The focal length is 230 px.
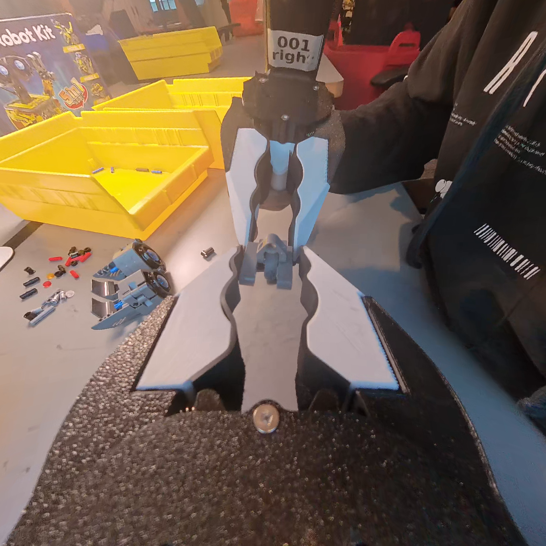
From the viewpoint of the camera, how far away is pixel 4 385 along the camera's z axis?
20.8cm

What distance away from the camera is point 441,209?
0.200 meters

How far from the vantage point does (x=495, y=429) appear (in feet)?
0.510

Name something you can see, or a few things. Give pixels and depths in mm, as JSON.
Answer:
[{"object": "grey two-wheeled model", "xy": [133, 283], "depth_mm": 214}]

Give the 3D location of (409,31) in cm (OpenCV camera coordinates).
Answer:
(53.3, -94.4, 89.4)

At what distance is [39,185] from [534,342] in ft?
1.608

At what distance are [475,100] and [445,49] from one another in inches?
4.36

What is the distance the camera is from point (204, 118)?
36.6 centimetres

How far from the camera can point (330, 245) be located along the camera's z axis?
11.26 inches

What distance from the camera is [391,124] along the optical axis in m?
0.298

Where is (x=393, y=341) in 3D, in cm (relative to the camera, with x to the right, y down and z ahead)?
(4.0, 2.3, 7.5)

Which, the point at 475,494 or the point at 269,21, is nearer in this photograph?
the point at 475,494

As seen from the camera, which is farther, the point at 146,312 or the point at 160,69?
the point at 160,69

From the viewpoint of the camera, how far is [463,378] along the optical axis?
17.7cm

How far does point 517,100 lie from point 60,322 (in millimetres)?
426

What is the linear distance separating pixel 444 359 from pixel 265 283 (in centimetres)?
17.5

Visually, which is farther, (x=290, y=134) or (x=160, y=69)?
(x=160, y=69)

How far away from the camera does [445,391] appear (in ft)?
0.202
